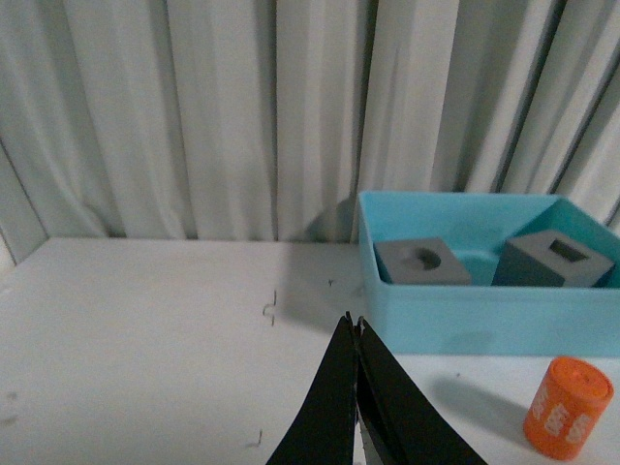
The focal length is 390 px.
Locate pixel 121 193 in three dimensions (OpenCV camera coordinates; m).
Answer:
(-0.288, -0.069, 0.590)

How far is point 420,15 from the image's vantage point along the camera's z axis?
456 mm

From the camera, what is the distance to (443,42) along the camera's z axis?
0.48m

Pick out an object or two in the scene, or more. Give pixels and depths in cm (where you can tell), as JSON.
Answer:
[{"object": "box", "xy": [484, 314]}, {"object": "cylinder", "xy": [569, 408], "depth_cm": 31.2}]

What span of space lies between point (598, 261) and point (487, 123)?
22.9 cm

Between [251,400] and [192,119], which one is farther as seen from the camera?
[192,119]

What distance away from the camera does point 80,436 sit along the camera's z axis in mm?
357

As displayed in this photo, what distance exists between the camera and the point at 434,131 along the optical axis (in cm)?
54.1

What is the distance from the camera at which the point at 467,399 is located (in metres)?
0.40

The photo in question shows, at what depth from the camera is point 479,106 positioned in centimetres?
54.4

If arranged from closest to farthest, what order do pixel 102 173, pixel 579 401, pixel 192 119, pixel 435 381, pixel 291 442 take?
pixel 291 442
pixel 579 401
pixel 435 381
pixel 192 119
pixel 102 173

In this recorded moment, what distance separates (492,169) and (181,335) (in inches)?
19.71

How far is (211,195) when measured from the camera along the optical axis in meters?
0.60

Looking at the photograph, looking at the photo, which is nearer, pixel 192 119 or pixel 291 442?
pixel 291 442

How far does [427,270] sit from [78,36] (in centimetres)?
50.3

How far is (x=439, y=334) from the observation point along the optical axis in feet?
1.40

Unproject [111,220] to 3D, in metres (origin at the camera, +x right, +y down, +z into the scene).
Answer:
(-0.329, -0.029, 0.639)

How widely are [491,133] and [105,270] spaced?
1.979ft
